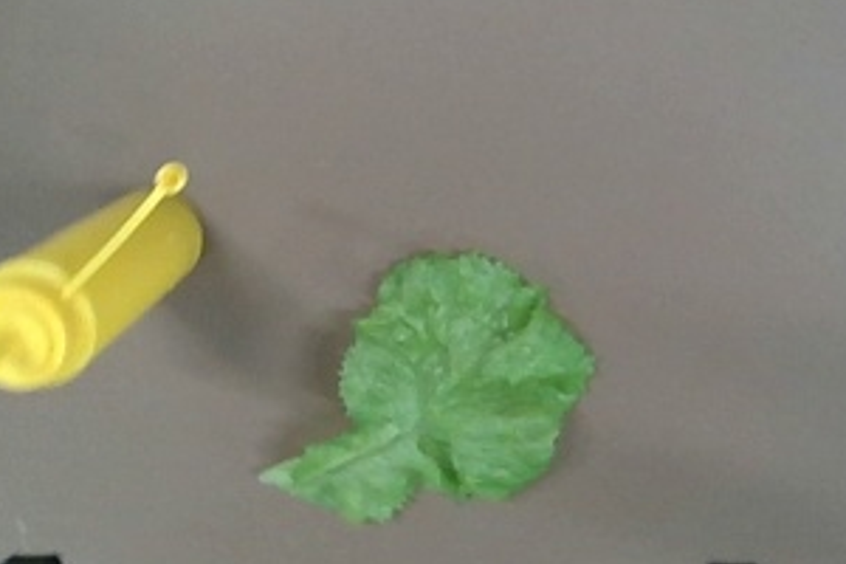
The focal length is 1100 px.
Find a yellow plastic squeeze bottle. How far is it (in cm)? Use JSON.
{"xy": [43, 314], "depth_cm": 38.0}
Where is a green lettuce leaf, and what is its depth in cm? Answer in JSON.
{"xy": [463, 370], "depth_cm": 52.1}
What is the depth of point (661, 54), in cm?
49.7
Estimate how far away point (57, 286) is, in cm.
38.9
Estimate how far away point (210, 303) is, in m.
0.534
